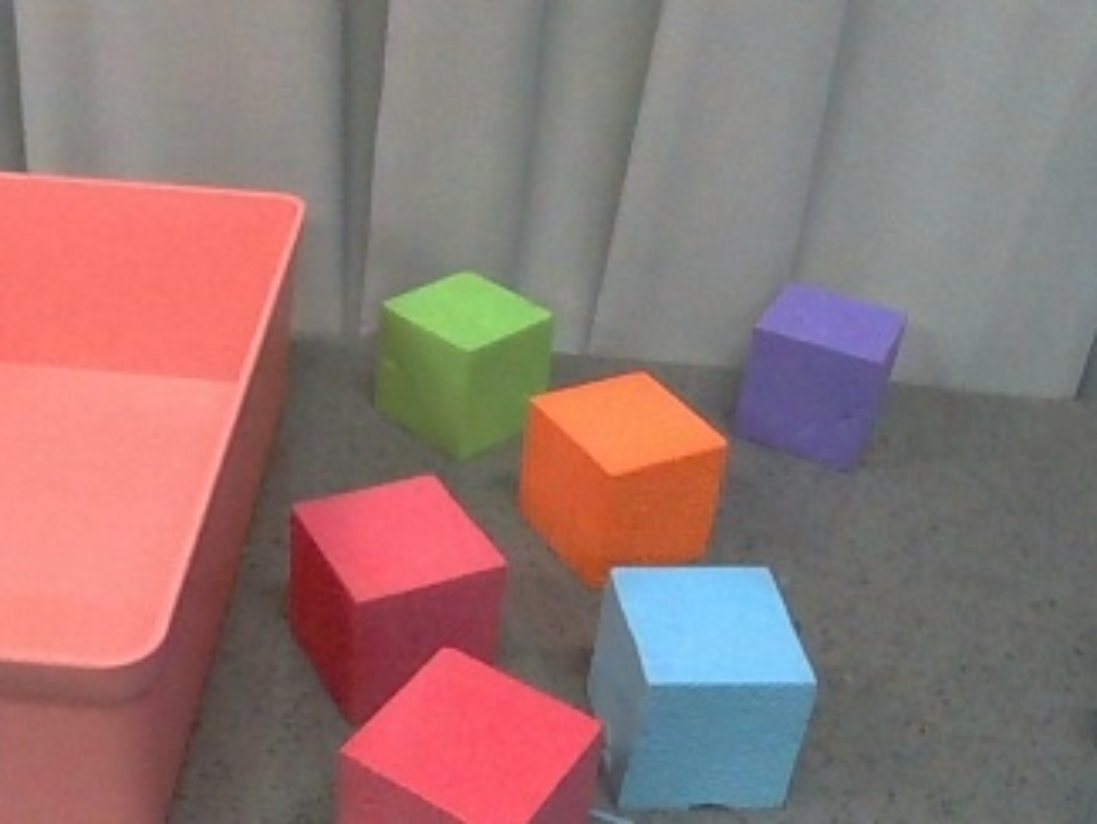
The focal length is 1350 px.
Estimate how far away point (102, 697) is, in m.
0.364
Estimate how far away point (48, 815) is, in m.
0.400
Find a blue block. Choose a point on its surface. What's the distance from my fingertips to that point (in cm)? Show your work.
Where the fingertips would meet: pixel (545, 727), depth ≈ 10.2 cm
Blue block: pixel (700, 666), depth ≈ 43.6 cm
Ahead = object depth − fingertip depth = 43.6 − 10.2 = 33.4 cm
Right of the fingertips ≈ 8.4 cm
Down from the fingertips ≈ 4.1 cm
Straight-line distance = √(ahead² + right² + down²) = √(33.4² + 8.4² + 4.1²) = 34.7 cm
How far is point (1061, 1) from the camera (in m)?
0.607
